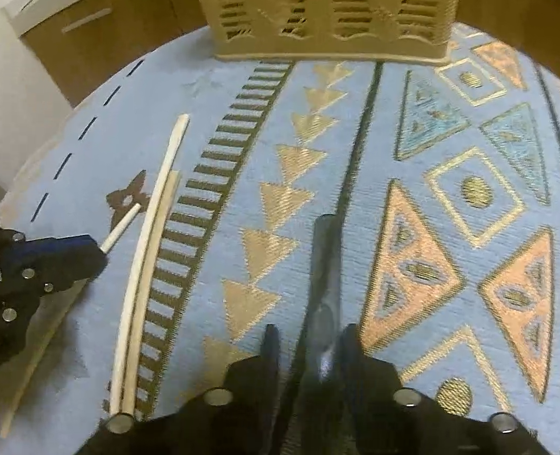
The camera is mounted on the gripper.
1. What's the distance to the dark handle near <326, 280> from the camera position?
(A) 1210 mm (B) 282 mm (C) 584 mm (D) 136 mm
(D)
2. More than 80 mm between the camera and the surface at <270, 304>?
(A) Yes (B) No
(A)
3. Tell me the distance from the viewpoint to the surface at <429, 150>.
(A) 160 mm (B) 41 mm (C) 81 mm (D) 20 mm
(A)
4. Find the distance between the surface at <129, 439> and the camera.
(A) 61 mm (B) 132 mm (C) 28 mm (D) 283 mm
(A)
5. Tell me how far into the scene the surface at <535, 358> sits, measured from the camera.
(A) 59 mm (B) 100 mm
(B)
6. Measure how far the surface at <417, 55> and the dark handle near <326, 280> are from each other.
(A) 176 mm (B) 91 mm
(A)
